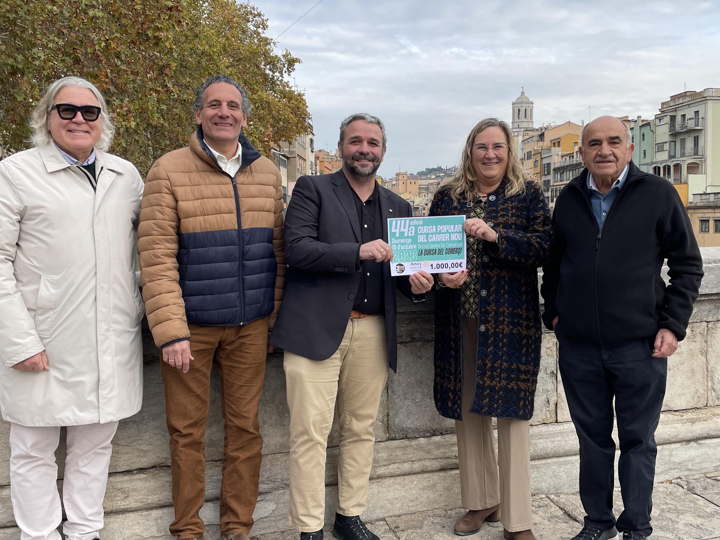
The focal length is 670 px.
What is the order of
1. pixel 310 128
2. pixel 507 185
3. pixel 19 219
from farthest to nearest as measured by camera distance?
1. pixel 310 128
2. pixel 507 185
3. pixel 19 219

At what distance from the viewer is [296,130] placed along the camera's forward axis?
89.4ft

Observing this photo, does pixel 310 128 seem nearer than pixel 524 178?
No

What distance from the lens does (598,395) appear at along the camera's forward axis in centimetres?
310

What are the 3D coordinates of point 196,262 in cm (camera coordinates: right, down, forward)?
(-71, -3, 289)

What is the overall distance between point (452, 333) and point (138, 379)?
1.47 m

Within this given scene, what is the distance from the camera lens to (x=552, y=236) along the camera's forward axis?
3180 millimetres

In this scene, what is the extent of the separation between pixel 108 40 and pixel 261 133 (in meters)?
12.3

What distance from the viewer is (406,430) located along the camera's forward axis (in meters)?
3.68

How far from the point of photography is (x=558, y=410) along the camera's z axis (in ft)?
12.9

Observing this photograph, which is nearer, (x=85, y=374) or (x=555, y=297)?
(x=85, y=374)

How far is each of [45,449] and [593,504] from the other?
248 cm

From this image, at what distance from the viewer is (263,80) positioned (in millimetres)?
28554

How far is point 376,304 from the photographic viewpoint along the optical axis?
10.4ft

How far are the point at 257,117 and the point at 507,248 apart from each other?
75.5 feet

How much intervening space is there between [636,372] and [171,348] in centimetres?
202

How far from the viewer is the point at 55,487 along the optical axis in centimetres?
287

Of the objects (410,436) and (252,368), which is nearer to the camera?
(252,368)

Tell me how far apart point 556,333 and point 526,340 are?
15cm

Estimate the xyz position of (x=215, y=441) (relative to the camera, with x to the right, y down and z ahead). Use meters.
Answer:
(-0.72, 0.86, 3.39)

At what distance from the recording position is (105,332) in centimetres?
279

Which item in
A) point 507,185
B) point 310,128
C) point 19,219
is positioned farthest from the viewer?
point 310,128

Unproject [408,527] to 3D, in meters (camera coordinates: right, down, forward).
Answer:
(0.25, 1.33, 3.49)
